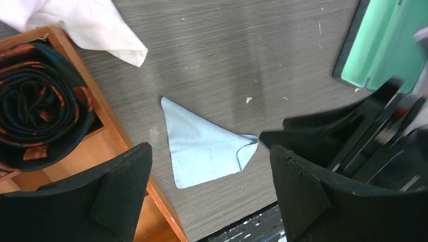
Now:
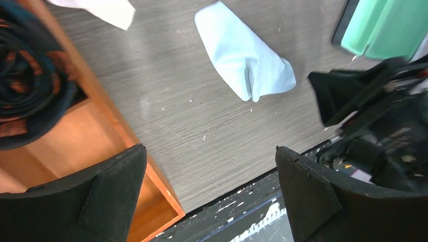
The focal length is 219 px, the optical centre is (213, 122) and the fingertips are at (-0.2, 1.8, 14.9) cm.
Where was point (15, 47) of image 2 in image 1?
[46, 83]
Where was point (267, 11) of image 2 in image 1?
[267, 49]
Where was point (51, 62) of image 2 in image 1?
[75, 96]
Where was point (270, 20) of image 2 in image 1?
[271, 57]
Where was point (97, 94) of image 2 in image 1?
[111, 122]
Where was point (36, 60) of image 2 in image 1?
[61, 94]
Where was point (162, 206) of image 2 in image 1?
[167, 235]
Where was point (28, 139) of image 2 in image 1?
[47, 163]
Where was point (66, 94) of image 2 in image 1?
[85, 122]
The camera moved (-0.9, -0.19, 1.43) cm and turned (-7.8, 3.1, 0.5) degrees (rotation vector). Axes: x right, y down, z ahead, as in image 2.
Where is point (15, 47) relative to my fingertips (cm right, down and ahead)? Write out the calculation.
In image 1: (46, 83)
Lens distortion: small
Corrected for the turn = (46, 83) rotated by (7.8, -3.1, -0.5) degrees = (19, 50)
Shift in x = 19 - 15 = 4 px, too small to triangulate
Estimated depth ≈ 14.6 cm
Right of the camera ≈ -13.4 cm
Down from the camera ≈ -5.1 cm
Offset = (right, down, depth) - fingertips = (-13.4, -5.1, 14.6) - (-0.2, 1.8, 14.9) = (-13.2, -6.9, -0.3) cm
Is that point where the fingertips would close? no
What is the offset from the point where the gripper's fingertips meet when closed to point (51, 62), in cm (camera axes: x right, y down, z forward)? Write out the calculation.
In image 1: (75, 96)
Lens distortion: small
Corrected for the turn = (75, 96) rotated by (7.8, -3.1, -0.5) degrees = (53, 65)
Shift in y = 65 - 62 = 3 px, too small to triangulate
Estimated depth ≈ 14.6 cm
Right of the camera ≈ -11.0 cm
Down from the camera ≈ -4.0 cm
Offset = (right, down, depth) - fingertips = (-11.0, -4.0, 14.6) - (-0.2, 1.8, 14.9) = (-10.8, -5.8, -0.3) cm
Is that point where the fingertips would close? no
